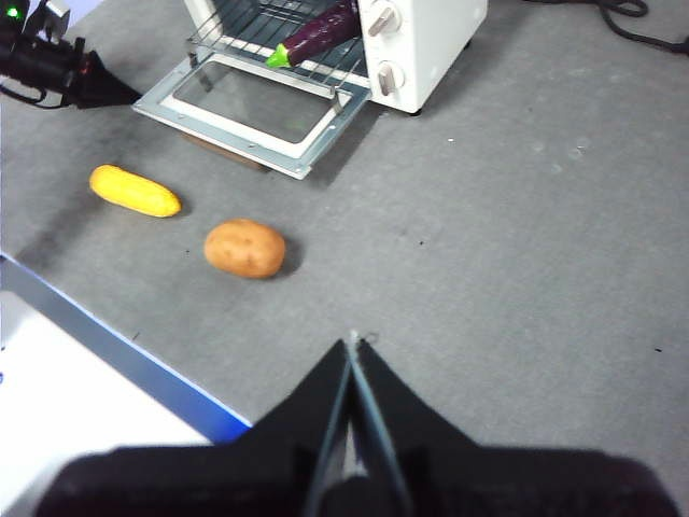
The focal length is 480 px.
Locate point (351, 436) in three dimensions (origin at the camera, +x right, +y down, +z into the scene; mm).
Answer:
(0, 45, 123)

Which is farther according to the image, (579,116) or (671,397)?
(579,116)

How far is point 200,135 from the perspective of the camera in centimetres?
61.4

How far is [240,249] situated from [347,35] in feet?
0.979

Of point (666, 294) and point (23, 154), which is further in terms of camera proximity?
point (23, 154)

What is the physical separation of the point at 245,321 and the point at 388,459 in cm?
46.5

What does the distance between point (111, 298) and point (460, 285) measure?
39.6 cm

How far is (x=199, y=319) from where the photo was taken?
0.535m

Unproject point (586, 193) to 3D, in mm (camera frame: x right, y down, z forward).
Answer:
(260, -71, 545)

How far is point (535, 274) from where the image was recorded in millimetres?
506

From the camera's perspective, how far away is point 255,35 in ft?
2.240

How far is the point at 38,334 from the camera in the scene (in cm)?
55.3

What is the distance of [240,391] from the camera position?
48.7 cm

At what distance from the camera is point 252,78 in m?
0.726

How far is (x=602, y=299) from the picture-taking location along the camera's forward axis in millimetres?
481

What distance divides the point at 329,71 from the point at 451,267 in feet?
1.014

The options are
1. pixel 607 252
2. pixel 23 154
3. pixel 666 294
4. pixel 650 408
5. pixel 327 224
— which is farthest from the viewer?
pixel 23 154

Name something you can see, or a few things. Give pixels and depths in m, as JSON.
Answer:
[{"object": "potato", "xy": [244, 248], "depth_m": 0.509}, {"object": "blue-edged white board", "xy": [65, 367], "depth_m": 0.527}, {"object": "yellow corn-like toy", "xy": [135, 191], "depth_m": 0.595}, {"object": "oven", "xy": [431, 44], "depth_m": 0.560}, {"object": "eggplant", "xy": [318, 30], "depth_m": 0.582}]
